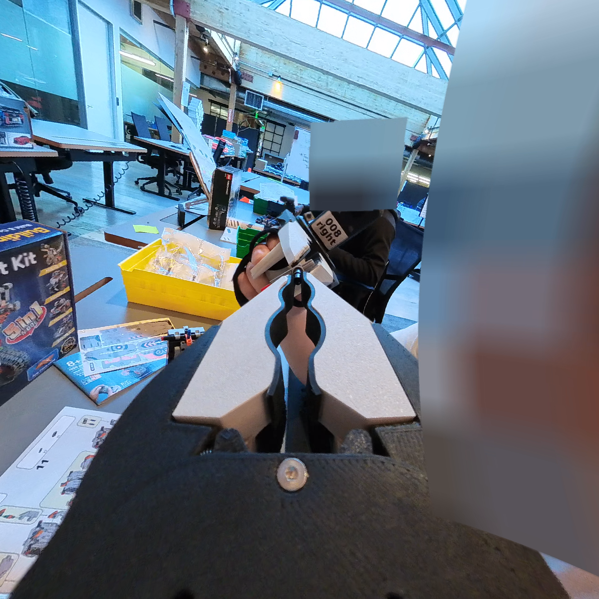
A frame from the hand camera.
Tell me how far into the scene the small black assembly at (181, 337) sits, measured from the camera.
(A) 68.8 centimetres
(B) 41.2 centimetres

(B) 41.2 centimetres

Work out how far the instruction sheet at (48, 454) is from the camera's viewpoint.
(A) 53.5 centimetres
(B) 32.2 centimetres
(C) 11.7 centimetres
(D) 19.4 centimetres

(B) 32.2 centimetres

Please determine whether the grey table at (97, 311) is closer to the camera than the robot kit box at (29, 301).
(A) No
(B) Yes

(A) No

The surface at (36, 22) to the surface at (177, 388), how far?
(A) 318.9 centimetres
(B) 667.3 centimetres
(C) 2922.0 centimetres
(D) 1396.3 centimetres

(B) 667.3 centimetres

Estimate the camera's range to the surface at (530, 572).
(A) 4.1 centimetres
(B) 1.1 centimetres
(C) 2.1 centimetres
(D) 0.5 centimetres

(A) 4.1 centimetres

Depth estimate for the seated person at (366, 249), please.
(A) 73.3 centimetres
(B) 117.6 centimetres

(B) 117.6 centimetres

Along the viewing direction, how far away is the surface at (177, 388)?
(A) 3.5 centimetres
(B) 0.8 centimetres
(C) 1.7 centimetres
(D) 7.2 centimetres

(D) 7.2 centimetres

